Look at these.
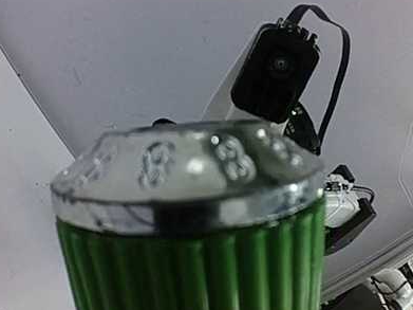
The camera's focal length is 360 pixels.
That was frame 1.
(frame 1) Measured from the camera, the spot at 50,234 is 58.4cm away.
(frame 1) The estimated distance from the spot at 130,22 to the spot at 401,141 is 61.9cm.
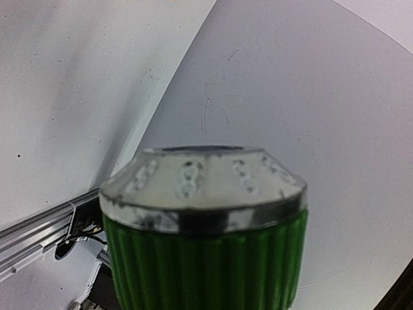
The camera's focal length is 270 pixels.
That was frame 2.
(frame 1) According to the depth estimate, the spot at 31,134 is 68.1cm from the camera.
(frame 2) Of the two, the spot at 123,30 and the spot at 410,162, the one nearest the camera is the spot at 123,30.
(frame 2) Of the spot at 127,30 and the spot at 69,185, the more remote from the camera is the spot at 69,185.
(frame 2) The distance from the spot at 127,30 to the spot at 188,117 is 37.6cm.
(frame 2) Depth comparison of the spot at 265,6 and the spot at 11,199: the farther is the spot at 265,6.
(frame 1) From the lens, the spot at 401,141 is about 67.6cm away.
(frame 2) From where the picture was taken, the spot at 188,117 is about 72.9cm away.
